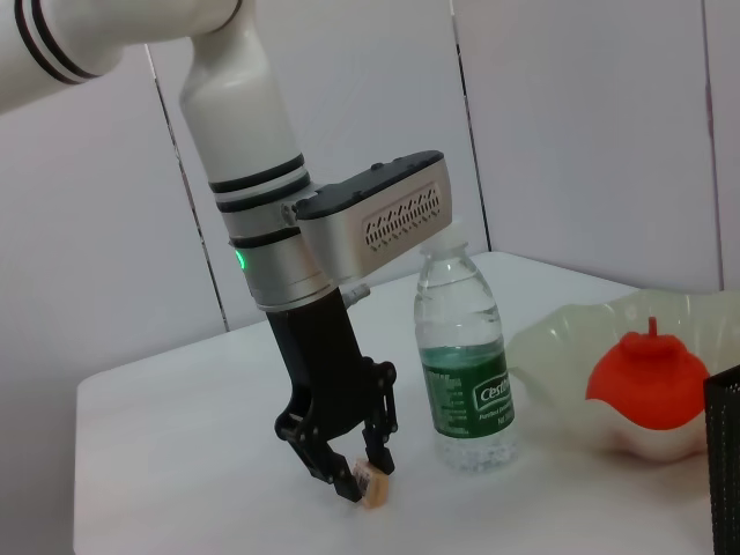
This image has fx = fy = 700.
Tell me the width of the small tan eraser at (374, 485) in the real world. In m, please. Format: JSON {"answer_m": 0.020}
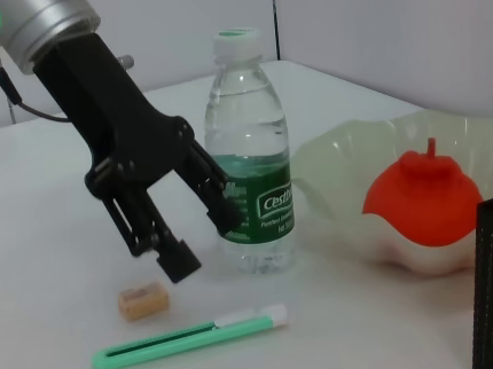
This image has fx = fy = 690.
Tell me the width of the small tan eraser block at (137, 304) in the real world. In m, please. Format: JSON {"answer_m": 0.019}
